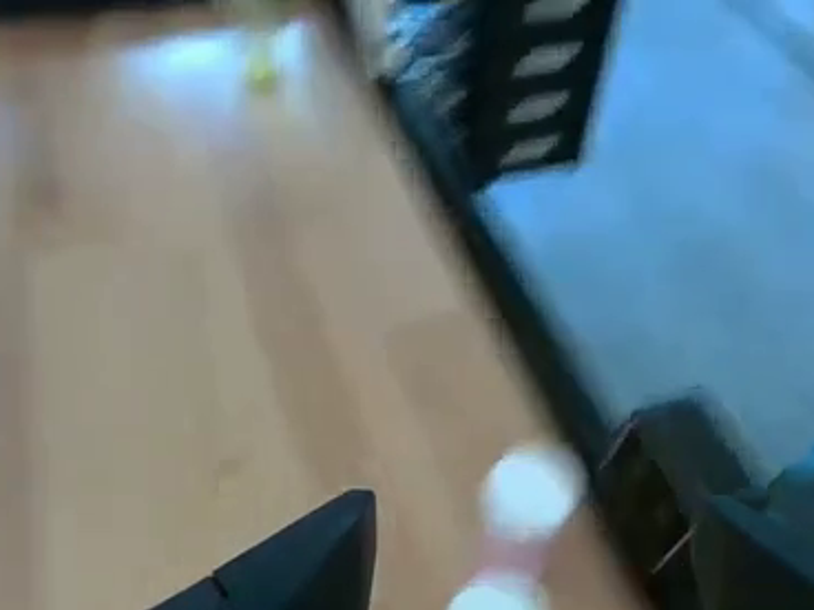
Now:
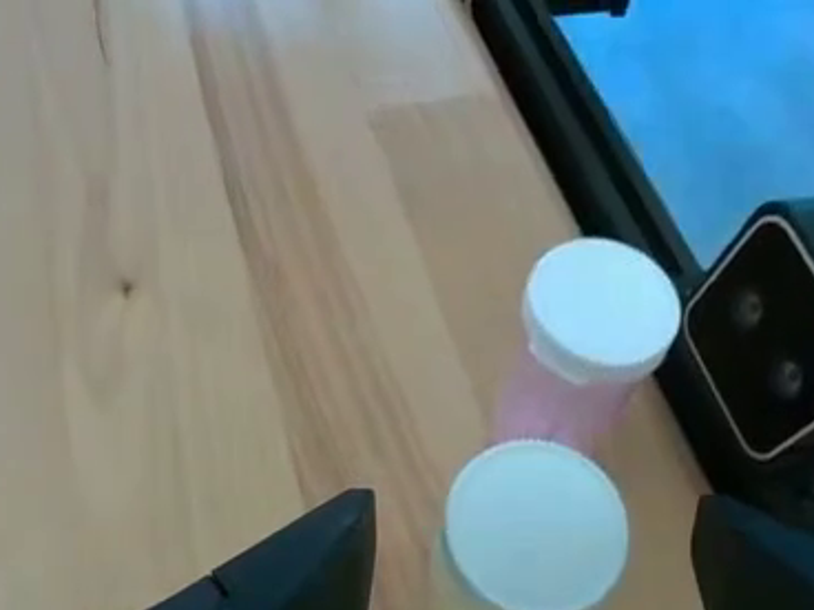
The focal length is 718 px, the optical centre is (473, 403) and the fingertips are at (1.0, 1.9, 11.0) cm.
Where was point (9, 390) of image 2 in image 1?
[160, 545]
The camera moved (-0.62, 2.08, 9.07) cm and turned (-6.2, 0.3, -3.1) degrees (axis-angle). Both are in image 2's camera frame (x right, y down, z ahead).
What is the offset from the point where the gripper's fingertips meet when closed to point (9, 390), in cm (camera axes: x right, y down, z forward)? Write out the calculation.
In image 1: (160, 545)
Lens distortion: small
Corrected for the turn = (160, 545) rotated by (6.2, -0.3, 3.1) degrees = (155, 449)
Shift in x = 155 − 9 = 146 px
Pixels from centre = 155 − 473 = -318 px
Depth = (focal length × move right − pixels from centre × move ahead) / shift = (718 × (-0.62) − (-318) × 9.07) / 146 = (-445.16 − (-2884.26)) / 146 = 2439.1 / 146 = 16.7 cm
Right of the camera = (x − centre x) × depth / focal length = (9 − 473) × 16.7 / 718 = -10.8 cm
Down from the camera = (y − centre y) × depth / focal length = (390 − 403) × 16.7 / 718 = -0.3 cm
Offset = (right, down, depth) − fingertips = (-10.8, -0.3, 16.7) − (1.0, 1.9, 11.0) = (-11.8, -2.2, 5.7) cm
Would closing now pinch that exact spot? no
